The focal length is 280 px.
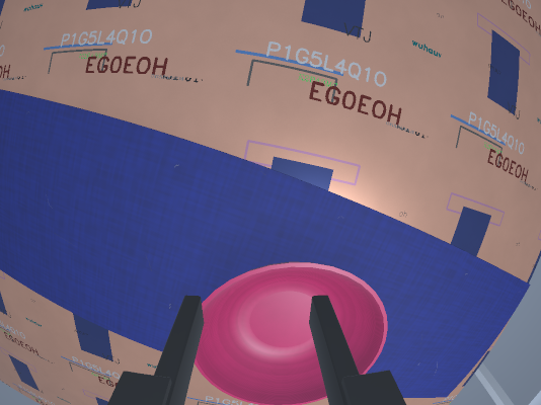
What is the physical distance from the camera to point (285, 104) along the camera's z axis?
18.4cm

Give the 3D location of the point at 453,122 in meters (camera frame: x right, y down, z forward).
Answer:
(0.151, -0.068, 0.189)

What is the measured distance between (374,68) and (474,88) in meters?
0.100

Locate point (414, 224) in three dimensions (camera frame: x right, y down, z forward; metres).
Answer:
(0.120, 0.017, 0.210)

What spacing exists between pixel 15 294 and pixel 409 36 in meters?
0.476

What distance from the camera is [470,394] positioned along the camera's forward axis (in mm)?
1622

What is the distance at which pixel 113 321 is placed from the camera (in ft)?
0.733

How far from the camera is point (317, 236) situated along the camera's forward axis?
8.16 inches

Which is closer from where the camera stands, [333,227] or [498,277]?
[333,227]

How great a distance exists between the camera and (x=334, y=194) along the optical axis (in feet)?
0.655

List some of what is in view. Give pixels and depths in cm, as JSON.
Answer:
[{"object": "bowl", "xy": [277, 335], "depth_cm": 22.6}]

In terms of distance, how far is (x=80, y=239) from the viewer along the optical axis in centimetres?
20.1

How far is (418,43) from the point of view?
0.173 meters

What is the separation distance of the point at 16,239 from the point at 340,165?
0.317m

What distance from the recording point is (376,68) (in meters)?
0.178

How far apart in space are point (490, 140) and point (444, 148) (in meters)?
0.060

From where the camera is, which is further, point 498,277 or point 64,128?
point 498,277

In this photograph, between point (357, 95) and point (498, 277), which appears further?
point (498, 277)
